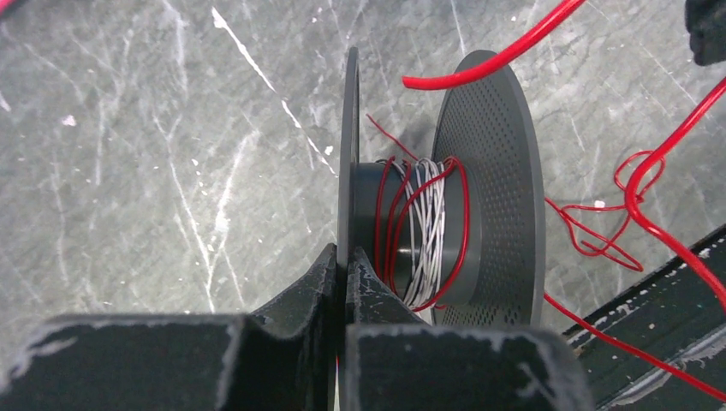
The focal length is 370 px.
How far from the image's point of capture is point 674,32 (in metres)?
0.316

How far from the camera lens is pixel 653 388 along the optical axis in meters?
0.314

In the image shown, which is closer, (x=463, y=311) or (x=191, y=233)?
(x=463, y=311)

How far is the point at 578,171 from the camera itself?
323mm

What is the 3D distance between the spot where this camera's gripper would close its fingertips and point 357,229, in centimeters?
2.9

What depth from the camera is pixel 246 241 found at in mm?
347

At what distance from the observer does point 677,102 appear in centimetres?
31.6

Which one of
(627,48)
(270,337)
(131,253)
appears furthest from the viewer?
(131,253)

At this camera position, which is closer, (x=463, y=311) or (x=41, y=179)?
(x=463, y=311)

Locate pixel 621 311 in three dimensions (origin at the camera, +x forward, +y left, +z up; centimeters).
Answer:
(32.0, -22.7, -9.0)

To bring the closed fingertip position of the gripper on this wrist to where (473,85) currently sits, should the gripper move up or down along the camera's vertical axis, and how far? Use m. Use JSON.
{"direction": "up", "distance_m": 0.080}

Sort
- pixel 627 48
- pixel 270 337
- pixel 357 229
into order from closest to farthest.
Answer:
1. pixel 270 337
2. pixel 357 229
3. pixel 627 48

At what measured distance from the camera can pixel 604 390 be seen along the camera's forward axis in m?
0.319

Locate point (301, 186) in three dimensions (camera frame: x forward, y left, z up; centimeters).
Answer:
(34.3, 5.6, 2.0)

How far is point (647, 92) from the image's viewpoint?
31.8cm

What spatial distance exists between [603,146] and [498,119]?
8.80 inches

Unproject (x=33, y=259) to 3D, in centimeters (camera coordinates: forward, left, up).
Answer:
(36.5, 32.8, -5.1)

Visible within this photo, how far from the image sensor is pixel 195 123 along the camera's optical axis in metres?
0.351

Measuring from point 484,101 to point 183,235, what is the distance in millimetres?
300

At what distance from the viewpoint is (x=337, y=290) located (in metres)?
0.106

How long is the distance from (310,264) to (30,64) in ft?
1.127

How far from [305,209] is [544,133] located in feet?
0.740

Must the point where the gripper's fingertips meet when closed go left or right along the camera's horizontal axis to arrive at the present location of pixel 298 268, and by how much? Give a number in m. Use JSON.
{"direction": "left", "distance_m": 0.053}

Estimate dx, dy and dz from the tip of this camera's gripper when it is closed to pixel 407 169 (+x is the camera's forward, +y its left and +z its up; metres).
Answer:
(0.038, -0.029, 0.037)

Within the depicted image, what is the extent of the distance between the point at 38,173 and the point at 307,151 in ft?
0.896
